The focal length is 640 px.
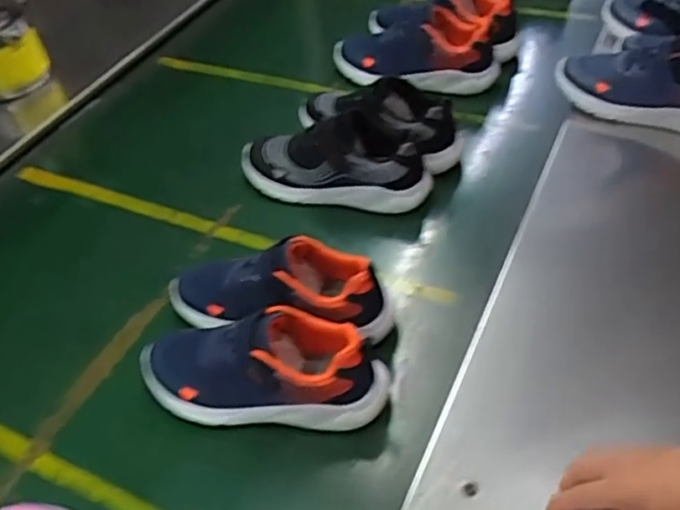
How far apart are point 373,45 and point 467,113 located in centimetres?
20.2

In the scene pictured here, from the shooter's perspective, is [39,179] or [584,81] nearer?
[584,81]

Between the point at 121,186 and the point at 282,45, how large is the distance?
51.3cm

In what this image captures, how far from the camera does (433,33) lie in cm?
102.1

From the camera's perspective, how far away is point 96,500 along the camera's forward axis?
0.637 metres

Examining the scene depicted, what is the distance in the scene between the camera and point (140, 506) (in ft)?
2.057

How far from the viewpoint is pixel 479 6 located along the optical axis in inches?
42.53

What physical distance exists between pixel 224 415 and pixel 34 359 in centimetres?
22.5

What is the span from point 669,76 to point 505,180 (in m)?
0.248

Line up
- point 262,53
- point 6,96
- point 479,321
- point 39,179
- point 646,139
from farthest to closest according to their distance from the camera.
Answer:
point 262,53, point 6,96, point 39,179, point 646,139, point 479,321

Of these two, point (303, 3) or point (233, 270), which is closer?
point (233, 270)

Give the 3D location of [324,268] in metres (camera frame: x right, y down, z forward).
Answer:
(-0.018, 0.016, 0.722)

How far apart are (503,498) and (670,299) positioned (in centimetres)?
39.1

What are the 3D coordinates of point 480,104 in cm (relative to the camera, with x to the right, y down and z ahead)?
(22.9, -24.6, 104.9)

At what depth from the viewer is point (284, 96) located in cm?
111.0

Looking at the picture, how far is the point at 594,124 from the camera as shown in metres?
0.911

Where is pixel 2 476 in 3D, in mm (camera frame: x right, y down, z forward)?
(-351, 230, 668)

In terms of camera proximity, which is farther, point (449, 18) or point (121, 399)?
point (449, 18)

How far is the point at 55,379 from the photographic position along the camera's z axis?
0.715m

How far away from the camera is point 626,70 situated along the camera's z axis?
2.908 ft

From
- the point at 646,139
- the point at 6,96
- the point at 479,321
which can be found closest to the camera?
the point at 479,321

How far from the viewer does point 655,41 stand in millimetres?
898

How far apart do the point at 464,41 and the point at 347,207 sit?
0.378 m
